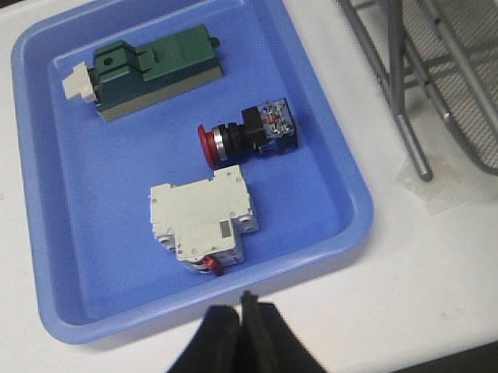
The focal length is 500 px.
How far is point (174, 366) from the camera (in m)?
0.09
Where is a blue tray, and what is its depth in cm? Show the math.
Location: (107, 279)
Edge pixels: (25, 184), (337, 125)
Span in pixels = √((337 - 25)² + (184 - 125)²) = 318 px
Actual span ≈ 26.3 cm
Distance = focal length · actual span / span in pixels = 500 · 26.3 / 318 = 41.4 cm
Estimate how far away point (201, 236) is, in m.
0.36
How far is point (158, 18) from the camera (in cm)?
49.8
